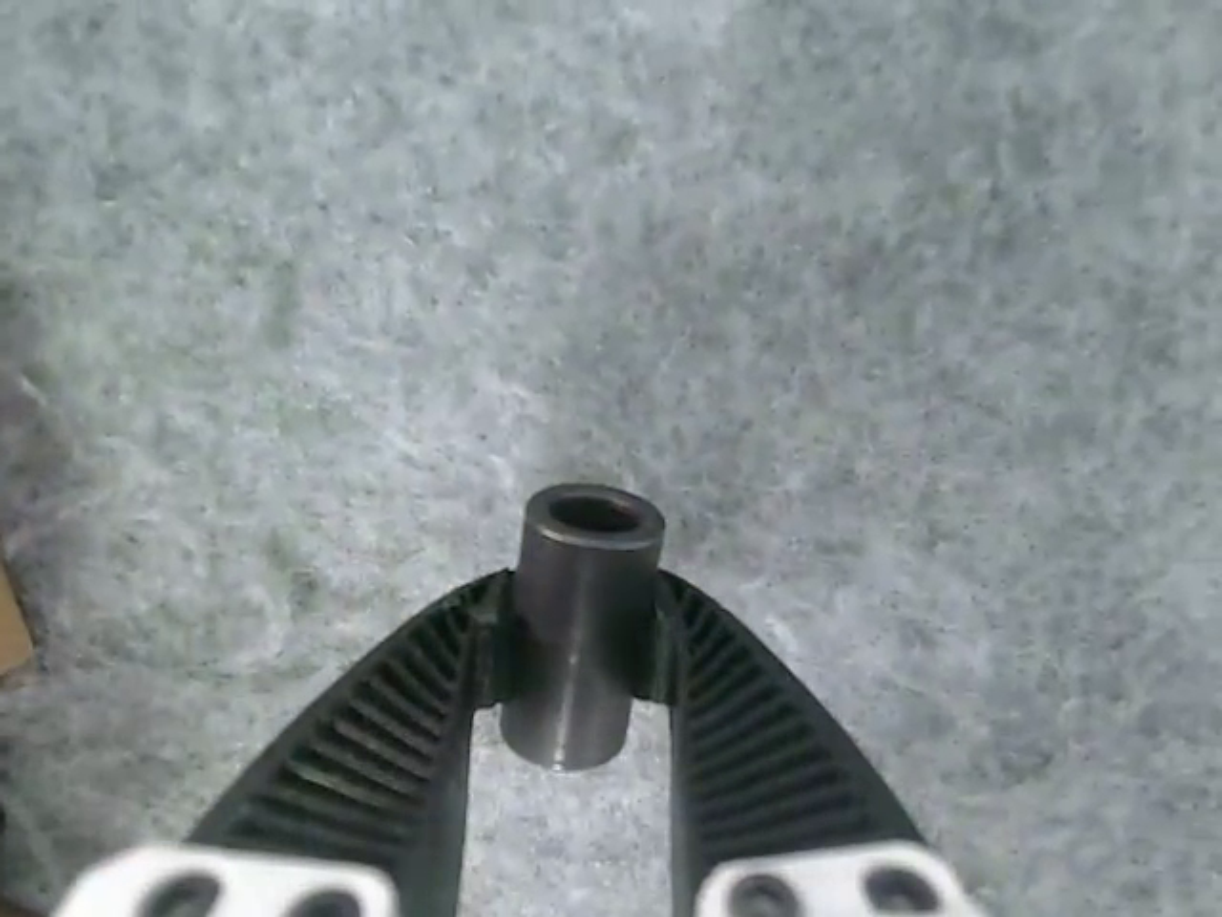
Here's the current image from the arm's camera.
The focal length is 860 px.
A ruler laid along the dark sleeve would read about 0.04 m.
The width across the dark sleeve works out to 0.02 m.
